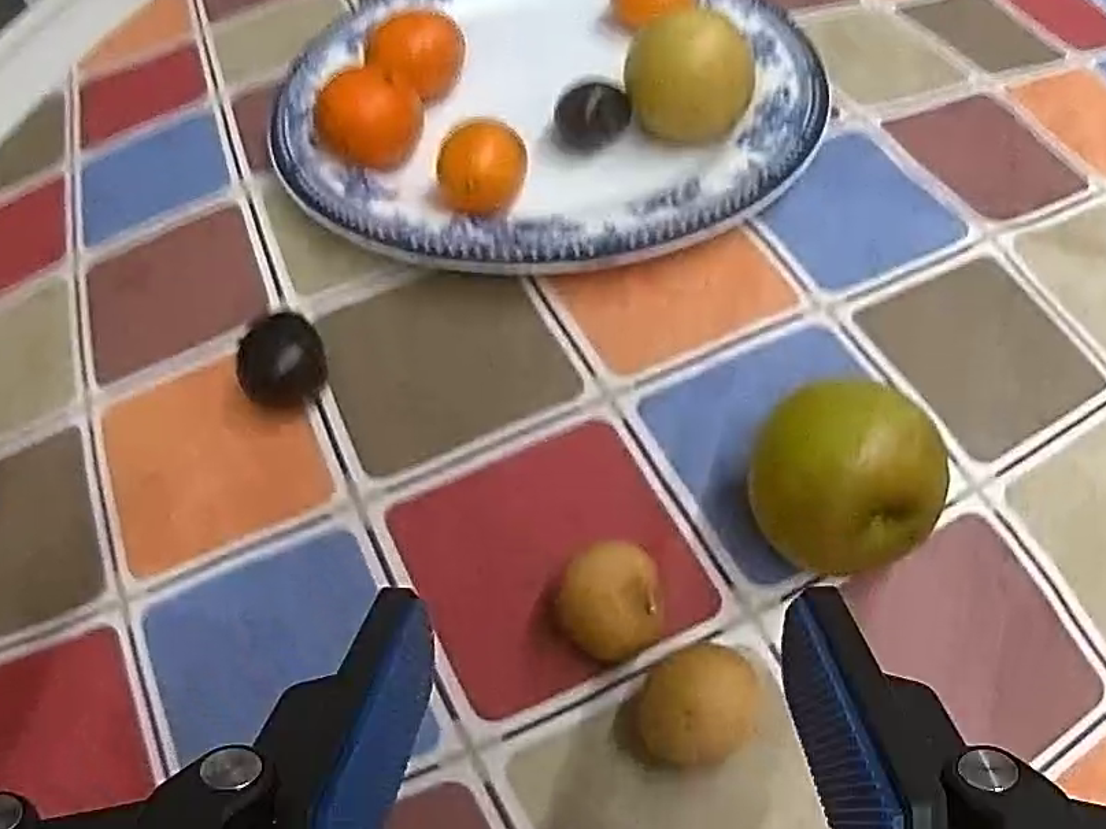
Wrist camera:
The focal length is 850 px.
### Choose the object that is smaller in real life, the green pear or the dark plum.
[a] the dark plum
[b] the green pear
a

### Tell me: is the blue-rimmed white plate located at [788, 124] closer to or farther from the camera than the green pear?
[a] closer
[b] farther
b

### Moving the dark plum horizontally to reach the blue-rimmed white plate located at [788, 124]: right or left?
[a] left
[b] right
b

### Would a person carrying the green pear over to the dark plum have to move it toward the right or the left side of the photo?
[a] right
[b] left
b

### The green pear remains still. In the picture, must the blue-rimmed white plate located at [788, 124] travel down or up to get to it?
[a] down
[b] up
a

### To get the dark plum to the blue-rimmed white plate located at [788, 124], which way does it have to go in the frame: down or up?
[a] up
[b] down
a

